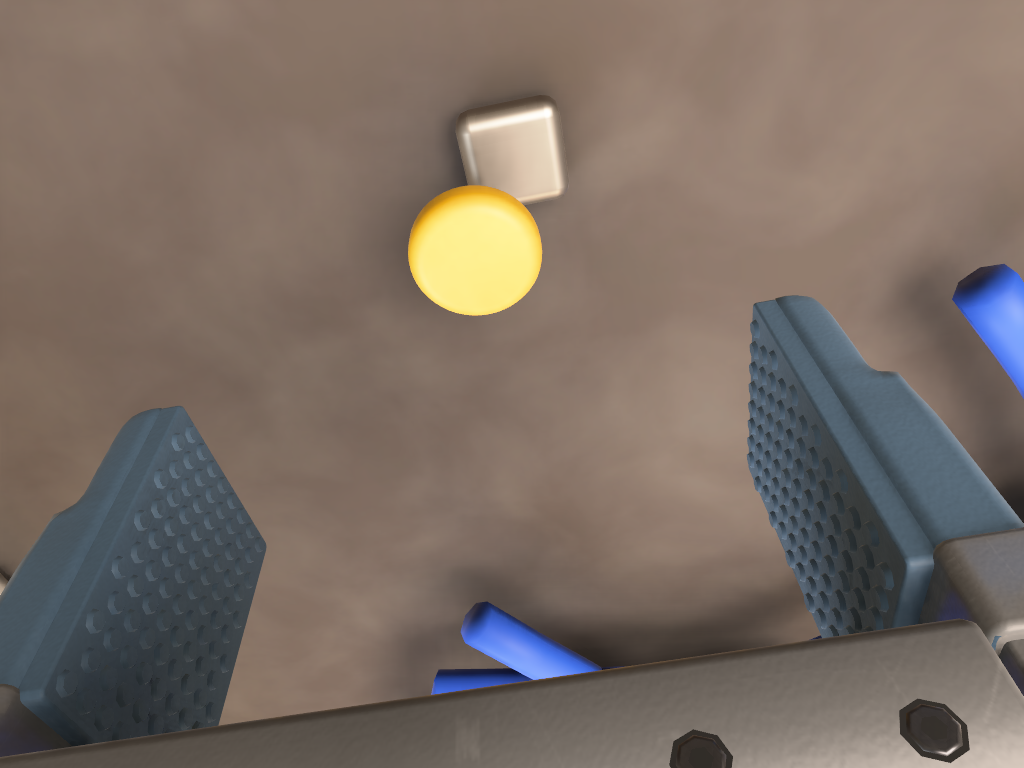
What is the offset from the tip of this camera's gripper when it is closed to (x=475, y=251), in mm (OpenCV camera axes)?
(-3, -40, 38)

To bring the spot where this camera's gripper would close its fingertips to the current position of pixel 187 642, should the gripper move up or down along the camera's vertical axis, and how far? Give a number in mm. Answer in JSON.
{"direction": "down", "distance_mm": 30}

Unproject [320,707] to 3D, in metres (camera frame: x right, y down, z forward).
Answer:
(-0.092, 0.156, 0.351)

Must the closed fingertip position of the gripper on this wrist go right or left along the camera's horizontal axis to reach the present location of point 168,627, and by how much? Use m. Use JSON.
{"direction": "left", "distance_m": 0.045}

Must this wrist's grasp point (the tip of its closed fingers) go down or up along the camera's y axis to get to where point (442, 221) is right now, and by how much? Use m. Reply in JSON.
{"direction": "up", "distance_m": 0.046}

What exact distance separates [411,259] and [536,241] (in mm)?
30

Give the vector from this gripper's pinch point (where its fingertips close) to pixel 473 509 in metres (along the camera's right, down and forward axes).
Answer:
(-0.009, 0.037, 0.141)

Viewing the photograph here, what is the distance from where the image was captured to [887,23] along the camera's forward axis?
175 millimetres

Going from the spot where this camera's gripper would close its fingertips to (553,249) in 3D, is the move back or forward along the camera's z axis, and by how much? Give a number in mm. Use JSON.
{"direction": "forward", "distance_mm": 77}

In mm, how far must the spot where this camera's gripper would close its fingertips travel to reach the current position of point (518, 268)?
56

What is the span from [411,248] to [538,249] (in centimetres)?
3.0

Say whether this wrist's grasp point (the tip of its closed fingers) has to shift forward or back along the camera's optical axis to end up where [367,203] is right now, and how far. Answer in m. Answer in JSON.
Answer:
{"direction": "forward", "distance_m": 0.066}

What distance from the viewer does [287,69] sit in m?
0.175

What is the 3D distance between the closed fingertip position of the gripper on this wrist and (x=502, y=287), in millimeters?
55

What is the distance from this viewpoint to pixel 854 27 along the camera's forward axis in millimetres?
176

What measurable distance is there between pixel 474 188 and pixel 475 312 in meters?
0.030

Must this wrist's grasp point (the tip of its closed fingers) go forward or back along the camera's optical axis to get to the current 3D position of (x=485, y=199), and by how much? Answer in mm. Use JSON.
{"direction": "forward", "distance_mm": 33}

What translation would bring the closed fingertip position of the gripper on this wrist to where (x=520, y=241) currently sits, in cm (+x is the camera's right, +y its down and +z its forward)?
(0.7, -4.2, 3.7)

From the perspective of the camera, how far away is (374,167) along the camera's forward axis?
0.191 metres

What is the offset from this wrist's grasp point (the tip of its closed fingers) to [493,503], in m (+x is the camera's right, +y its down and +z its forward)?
(-0.002, 0.035, 0.139)
